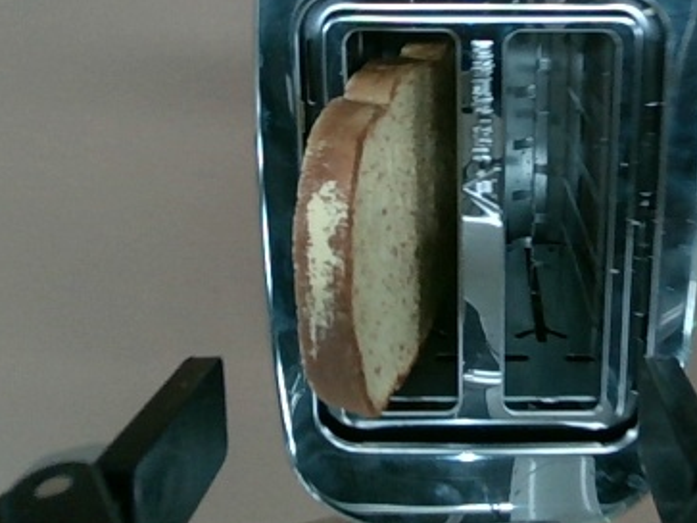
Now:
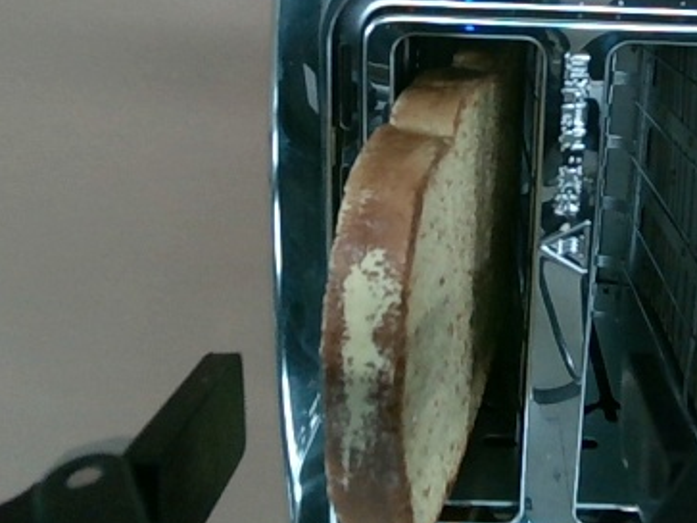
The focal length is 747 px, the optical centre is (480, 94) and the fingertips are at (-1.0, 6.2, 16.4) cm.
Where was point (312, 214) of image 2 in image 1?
[288, 168]
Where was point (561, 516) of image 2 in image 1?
[493, 405]
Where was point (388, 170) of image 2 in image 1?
[338, 126]
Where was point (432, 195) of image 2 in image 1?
[372, 144]
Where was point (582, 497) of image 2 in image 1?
[509, 391]
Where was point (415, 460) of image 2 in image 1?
[366, 340]
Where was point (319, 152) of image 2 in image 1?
[293, 122]
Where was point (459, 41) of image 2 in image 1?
[398, 35]
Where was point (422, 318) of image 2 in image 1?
[366, 233]
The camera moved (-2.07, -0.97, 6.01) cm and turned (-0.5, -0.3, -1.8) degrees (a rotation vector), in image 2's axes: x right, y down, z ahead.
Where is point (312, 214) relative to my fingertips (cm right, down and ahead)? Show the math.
Match in image 1: (288, 168)
Lens distortion: small
With the camera's turn undone = (288, 168) rotated by (0.5, 0.3, 1.8) degrees = (290, 155)
Shift in y = 155 - 214 = -59 px
Pixels from centre = 155 - 94 = 61 px
Depth = (focal length * move down - pixels from centre * move ahead) / shift = (747 * (-0.97) - 61 * 6.01) / (-59) = (-724.59 - 366.61) / (-59) = -1091.2 / (-59) = 18.5 cm
Right of the camera = (x - centre x) * depth / focal length = (312 - 480) * 18.5 / 747 = -4.2 cm
Down from the camera = (y - centre y) * depth / focal length = (214 - 94) * 18.5 / 747 = 3.0 cm
Offset = (right, down, depth) - fingertips = (-4.2, 3.0, 18.5) - (-1.0, 6.2, 16.4) = (-3.2, -3.2, 2.1) cm
If I closed now, would that point be between the fingertips? no
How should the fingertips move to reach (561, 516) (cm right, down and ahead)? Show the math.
Match in image 1: (493, 405)
Lens distortion: small
With the camera's turn undone = (493, 405) rotated by (0.5, 0.3, 1.8) degrees = (487, 398)
Shift in y = 398 - 516 = -118 px
Pixels from centre = 398 - 94 = 304 px
Depth = (focal length * move down - pixels from centre * move ahead) / shift = (747 * (-0.97) - 304 * 6.01) / (-118) = (-724.59 - 1827.04) / (-118) = -2551.63 / (-118) = 21.6 cm
Right of the camera = (x - centre x) * depth / focal length = (561 - 480) * 21.6 / 747 = 2.3 cm
Down from the camera = (y - centre y) * depth / focal length = (516 - 94) * 21.6 / 747 = 12.2 cm
Offset = (right, down, depth) - fingertips = (2.3, 12.2, 21.6) - (-1.0, 6.2, 16.4) = (3.3, 6.0, 5.2) cm
If I closed now, would that point be between the fingertips? no
